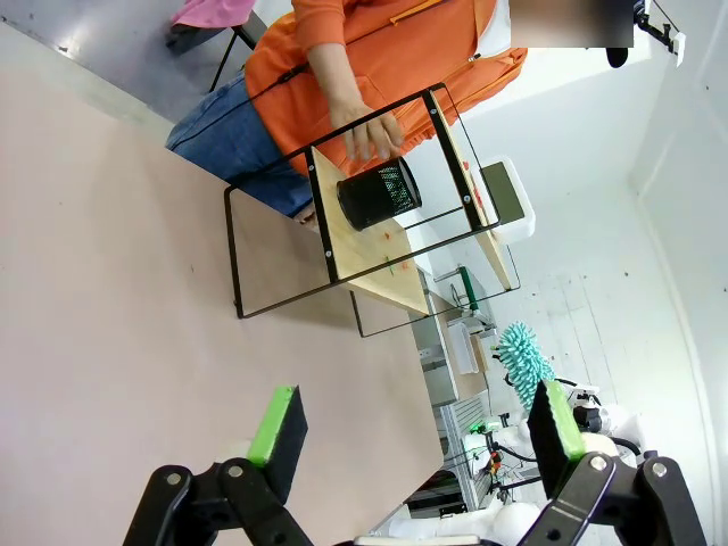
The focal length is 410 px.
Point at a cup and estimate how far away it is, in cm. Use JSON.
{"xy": [378, 193], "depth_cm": 60.3}
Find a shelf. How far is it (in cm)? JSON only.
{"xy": [342, 243], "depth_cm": 55.7}
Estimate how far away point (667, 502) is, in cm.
7.1
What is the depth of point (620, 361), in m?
3.47
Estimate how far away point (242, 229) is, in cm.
66.6
